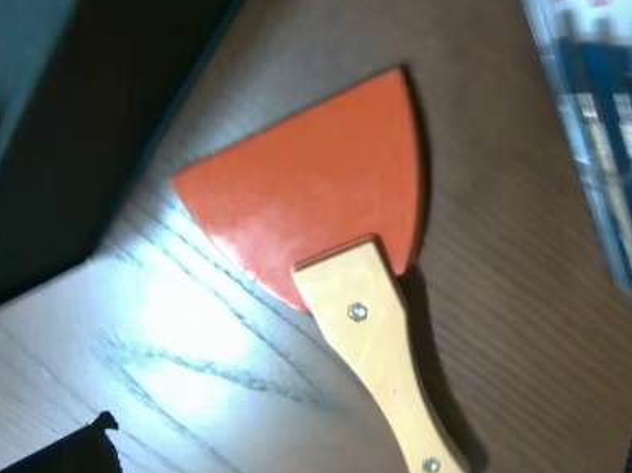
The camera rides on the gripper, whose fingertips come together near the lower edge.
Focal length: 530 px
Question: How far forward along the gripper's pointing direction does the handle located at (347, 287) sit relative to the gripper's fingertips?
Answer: 11.1 centimeters.

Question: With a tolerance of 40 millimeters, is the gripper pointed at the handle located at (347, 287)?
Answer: Yes.

